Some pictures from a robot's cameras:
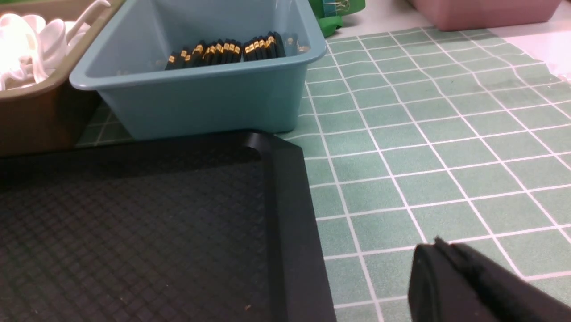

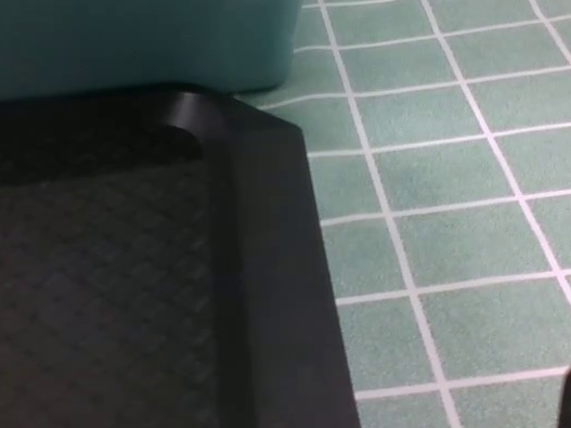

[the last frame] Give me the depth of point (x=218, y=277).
That's 32.3 cm.
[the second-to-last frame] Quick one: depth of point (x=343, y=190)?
Its depth is about 33.1 cm.
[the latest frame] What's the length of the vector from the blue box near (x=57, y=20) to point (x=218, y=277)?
Roughly 12.3 cm in a straight line.
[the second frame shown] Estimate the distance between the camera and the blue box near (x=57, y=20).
It's roughly 37.0 cm from the lens.
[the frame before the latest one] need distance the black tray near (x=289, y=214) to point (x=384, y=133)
About 15.1 cm.
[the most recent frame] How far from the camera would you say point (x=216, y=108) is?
It's roughly 37.3 cm from the lens.
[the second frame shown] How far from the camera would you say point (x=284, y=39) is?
It's about 38.8 cm away.
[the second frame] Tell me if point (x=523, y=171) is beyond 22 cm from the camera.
Yes.
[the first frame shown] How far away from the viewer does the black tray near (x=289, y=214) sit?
28.3 cm.
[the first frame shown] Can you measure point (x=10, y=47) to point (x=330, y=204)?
Roughly 38.4 cm.
